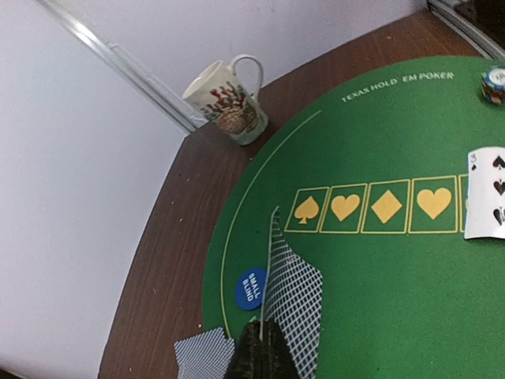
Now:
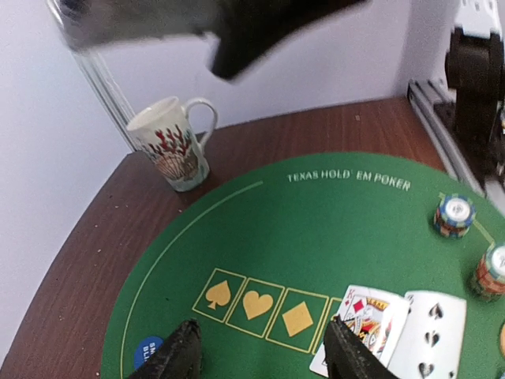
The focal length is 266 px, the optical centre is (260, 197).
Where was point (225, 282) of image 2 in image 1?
[310, 197]
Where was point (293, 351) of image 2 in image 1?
[391, 235]
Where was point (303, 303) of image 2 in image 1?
[388, 191]
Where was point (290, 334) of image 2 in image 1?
[383, 221]
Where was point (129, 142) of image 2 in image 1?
[183, 127]
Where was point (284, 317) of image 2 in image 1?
[374, 208]
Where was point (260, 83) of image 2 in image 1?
[290, 35]
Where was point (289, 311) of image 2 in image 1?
[377, 202]
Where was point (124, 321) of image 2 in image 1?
[219, 267]
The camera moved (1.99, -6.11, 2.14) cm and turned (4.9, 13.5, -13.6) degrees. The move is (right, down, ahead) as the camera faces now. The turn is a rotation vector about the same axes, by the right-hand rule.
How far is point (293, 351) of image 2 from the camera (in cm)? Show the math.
Same point in image 1: (391, 235)
Lens distortion: too large to triangulate
Estimated depth ≈ 20.0 cm
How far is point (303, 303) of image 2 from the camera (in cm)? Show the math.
Same point in image 1: (388, 191)
Lens distortion: too large to triangulate
Estimated depth ≈ 23.1 cm
